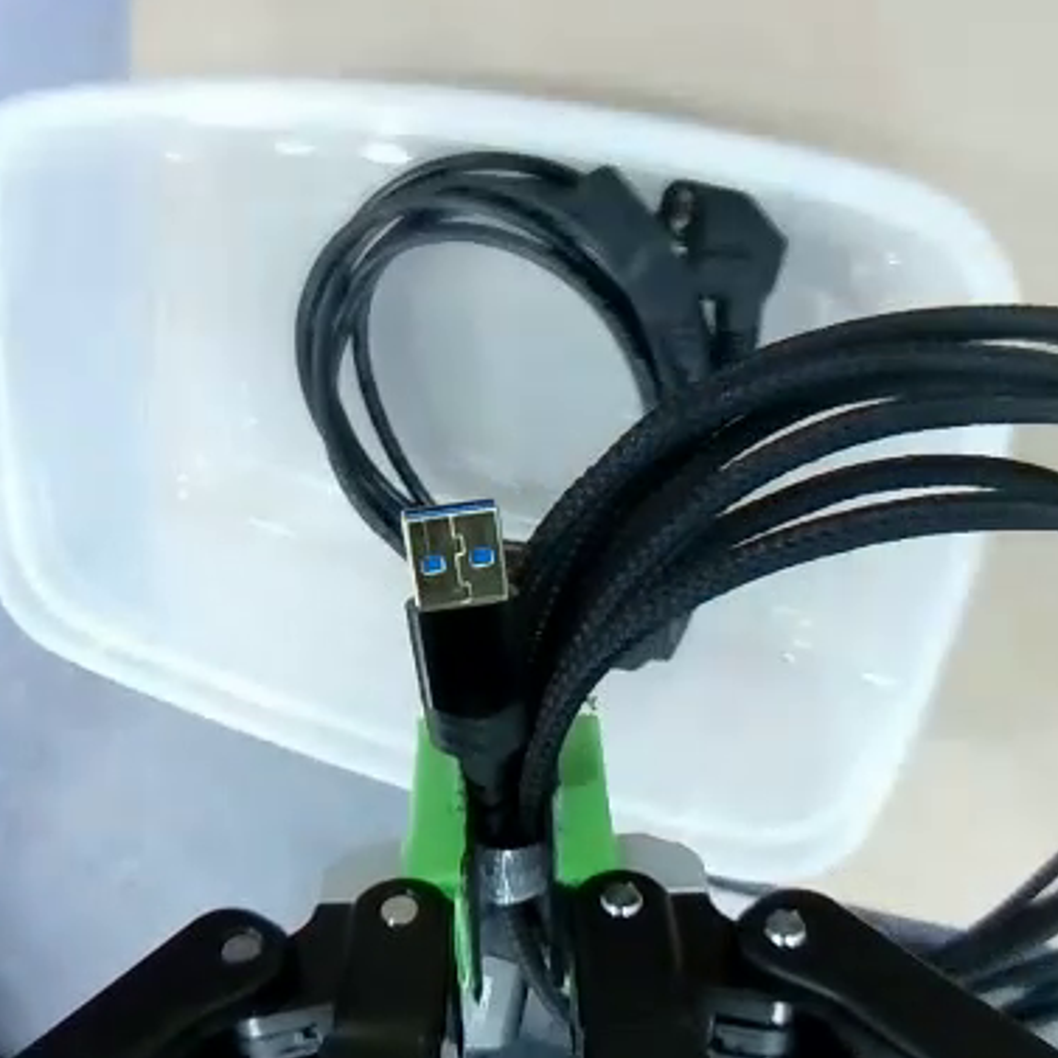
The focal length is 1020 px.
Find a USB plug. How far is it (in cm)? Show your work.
Position in the image: (458, 579)
Edges: (449, 506), (462, 606)
Size in pixels = √((462 − 449)² + (606 − 506)²) = 101 px
Physical size ≈ 1.2 cm
Depth = focal length × physical size ÷ size in pixels = 1020 × 1.2 ÷ 101 = 12.1 cm
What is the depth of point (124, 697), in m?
1.897
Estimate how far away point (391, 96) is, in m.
0.246
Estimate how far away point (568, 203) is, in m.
0.283
